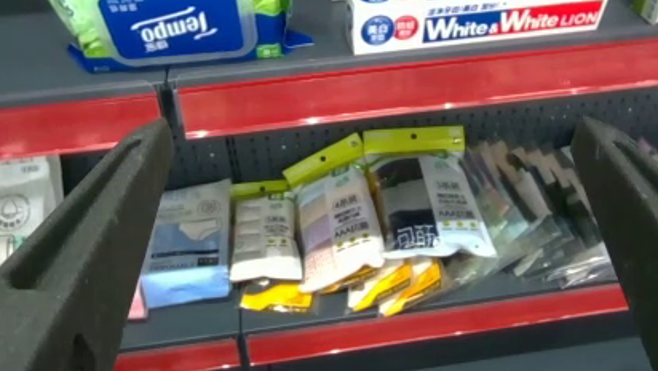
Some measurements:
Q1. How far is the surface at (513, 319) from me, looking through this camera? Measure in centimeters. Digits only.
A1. 72.7

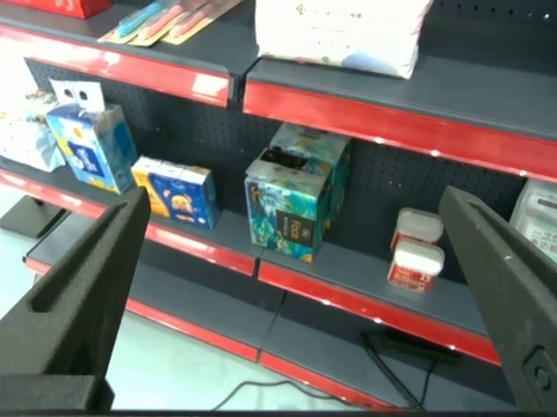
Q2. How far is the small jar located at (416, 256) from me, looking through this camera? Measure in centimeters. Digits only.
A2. 66.7

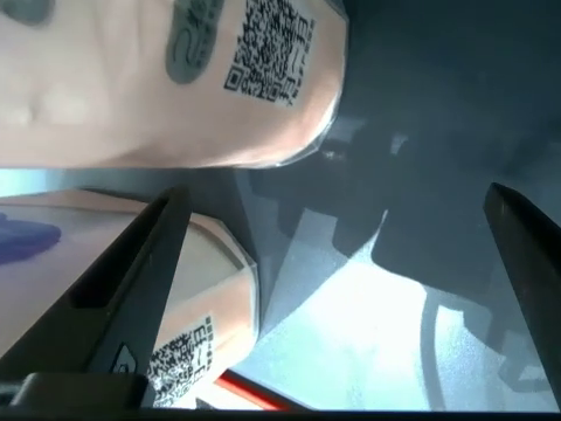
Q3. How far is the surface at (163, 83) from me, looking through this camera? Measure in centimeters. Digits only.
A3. 7.9

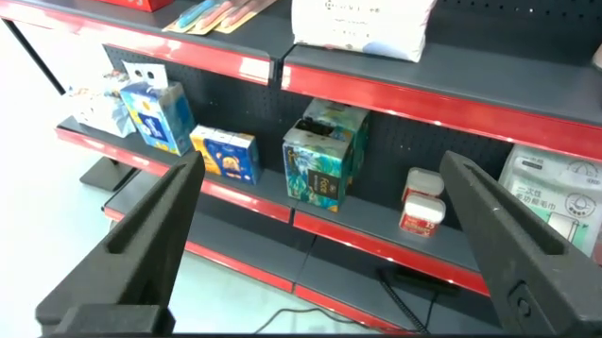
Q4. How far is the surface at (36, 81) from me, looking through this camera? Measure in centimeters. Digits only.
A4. 170.8

